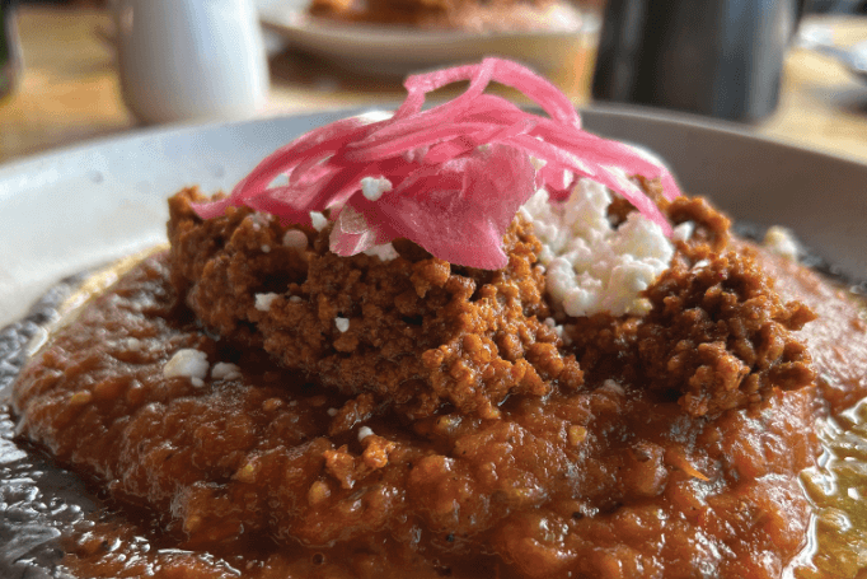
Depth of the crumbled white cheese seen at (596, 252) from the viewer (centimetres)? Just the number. 28.1
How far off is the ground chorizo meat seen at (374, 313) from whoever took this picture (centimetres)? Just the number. 26.1
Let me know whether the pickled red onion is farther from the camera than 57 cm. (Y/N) N.
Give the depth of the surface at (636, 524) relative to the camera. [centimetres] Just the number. 24.8
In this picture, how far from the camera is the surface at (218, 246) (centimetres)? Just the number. 28.8
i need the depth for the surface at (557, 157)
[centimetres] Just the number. 27.6
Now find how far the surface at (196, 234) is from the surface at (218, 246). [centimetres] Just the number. 0.7
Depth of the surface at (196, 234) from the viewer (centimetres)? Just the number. 29.0
